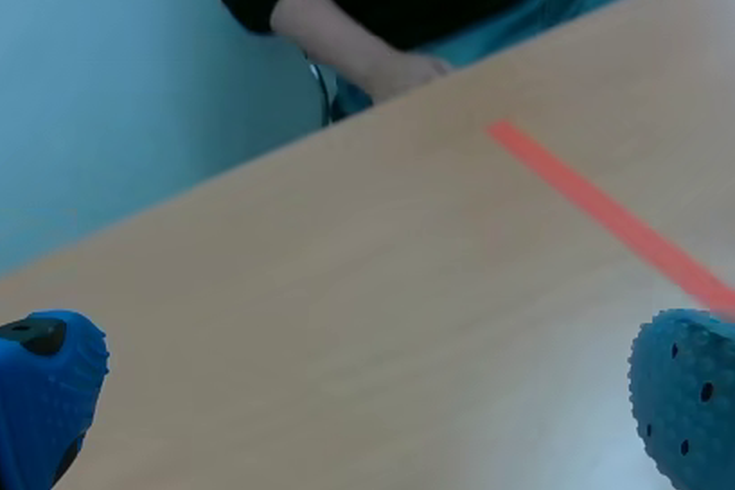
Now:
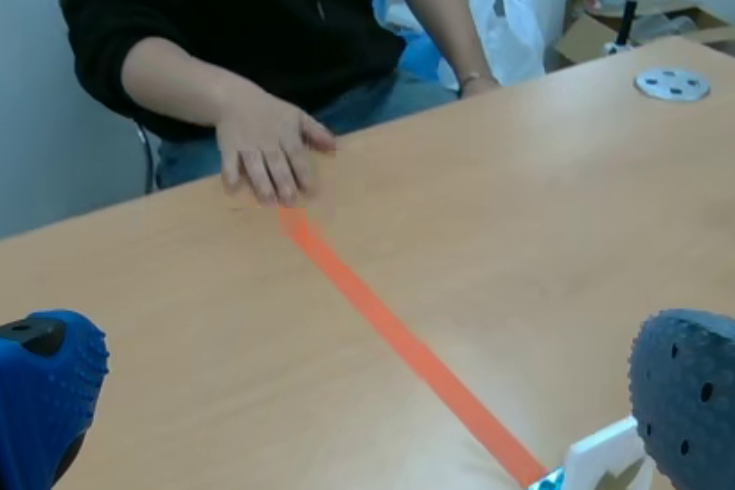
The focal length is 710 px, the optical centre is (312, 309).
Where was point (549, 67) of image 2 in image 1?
out of view
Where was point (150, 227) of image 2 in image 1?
[342, 157]
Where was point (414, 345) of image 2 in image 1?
[681, 265]
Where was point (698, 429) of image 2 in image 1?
on the gripper
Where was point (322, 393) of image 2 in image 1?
[571, 330]
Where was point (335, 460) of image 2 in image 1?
[598, 409]
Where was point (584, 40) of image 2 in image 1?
out of view
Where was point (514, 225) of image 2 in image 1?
out of view
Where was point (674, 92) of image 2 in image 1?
out of view
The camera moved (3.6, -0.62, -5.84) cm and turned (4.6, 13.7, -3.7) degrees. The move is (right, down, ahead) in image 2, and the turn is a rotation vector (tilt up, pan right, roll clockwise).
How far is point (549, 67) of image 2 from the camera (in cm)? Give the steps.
In image 1: out of view, so can't triangulate
Estimated depth ≈ 231.4 cm
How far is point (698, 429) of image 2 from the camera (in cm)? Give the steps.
In image 1: it moves with the camera, so can't triangulate
Estimated depth ≈ 9.6 cm
